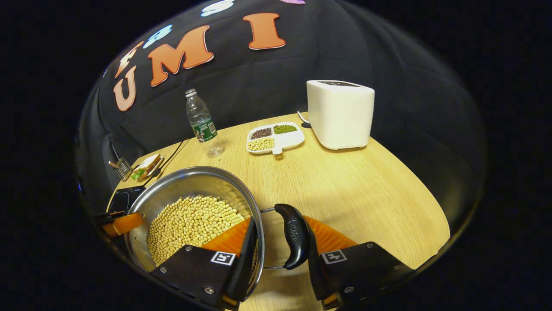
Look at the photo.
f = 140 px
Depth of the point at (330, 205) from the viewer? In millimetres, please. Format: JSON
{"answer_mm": 183}
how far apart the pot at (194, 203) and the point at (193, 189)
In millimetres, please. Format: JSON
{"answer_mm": 29}
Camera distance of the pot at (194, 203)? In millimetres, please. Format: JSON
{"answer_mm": 203}
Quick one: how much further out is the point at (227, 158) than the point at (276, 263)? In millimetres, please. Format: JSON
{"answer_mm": 219}
